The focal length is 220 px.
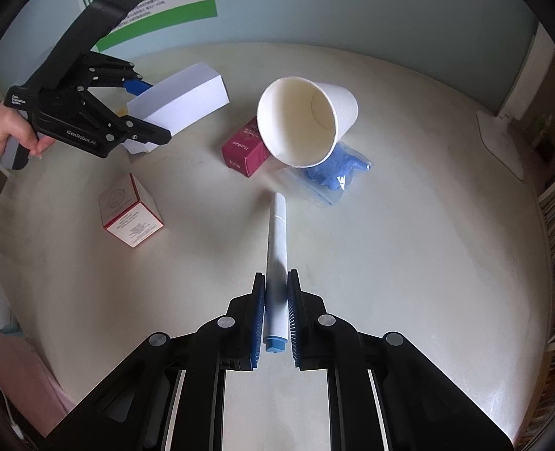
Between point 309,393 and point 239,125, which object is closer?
point 309,393

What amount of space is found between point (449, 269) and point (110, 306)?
31.7 centimetres

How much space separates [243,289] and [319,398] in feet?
0.339

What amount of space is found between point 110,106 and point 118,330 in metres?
0.409

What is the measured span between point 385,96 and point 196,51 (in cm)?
41.6

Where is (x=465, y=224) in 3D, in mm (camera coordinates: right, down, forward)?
(199, -1, 173)

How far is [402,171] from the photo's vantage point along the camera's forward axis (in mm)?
201

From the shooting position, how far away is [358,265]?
0.165m

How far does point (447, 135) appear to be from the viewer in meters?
0.228

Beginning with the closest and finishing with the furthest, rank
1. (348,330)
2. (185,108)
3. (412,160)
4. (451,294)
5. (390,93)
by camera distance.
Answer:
1. (348,330)
2. (451,294)
3. (185,108)
4. (412,160)
5. (390,93)

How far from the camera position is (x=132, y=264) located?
172 millimetres

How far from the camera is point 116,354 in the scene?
137 millimetres

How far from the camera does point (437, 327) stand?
13.7cm

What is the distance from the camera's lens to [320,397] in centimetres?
12.4

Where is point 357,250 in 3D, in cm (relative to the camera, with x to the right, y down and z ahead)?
(6.4, 2.0, 17.0)

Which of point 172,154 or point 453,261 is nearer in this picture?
point 453,261

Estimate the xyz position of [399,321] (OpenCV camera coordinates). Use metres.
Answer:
(0.096, 0.075, 0.143)

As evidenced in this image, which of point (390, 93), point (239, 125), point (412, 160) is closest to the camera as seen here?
point (412, 160)

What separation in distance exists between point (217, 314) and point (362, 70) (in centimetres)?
41.1

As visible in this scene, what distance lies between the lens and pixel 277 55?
32.2 centimetres

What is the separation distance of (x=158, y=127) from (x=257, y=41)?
1.252 feet

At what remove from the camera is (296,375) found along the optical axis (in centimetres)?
13.3

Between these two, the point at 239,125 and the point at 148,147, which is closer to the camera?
the point at 148,147
